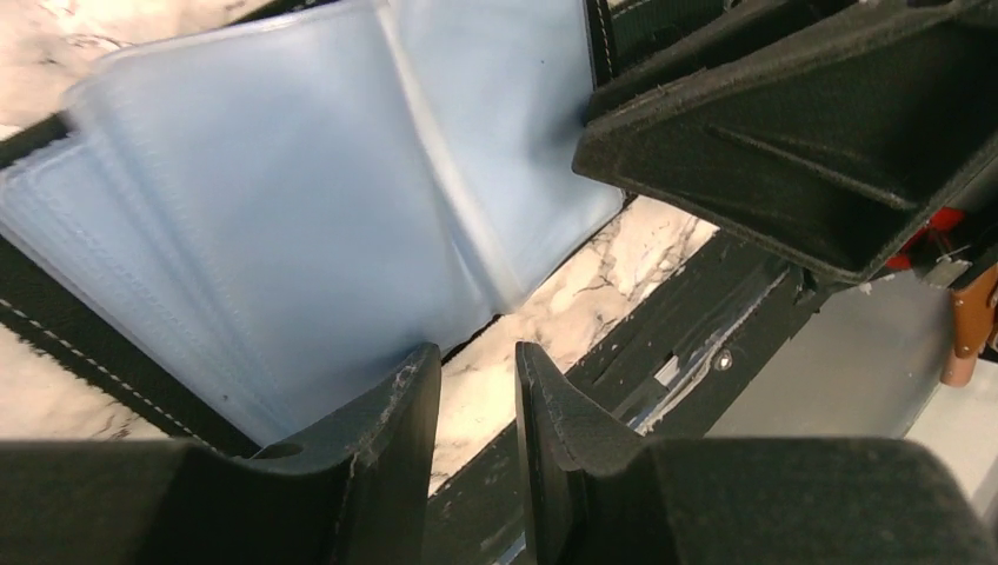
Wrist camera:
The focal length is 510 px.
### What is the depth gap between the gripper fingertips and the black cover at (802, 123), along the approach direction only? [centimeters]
Roughly 2 cm.

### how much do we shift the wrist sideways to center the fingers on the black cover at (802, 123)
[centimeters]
7 cm right, more or less.

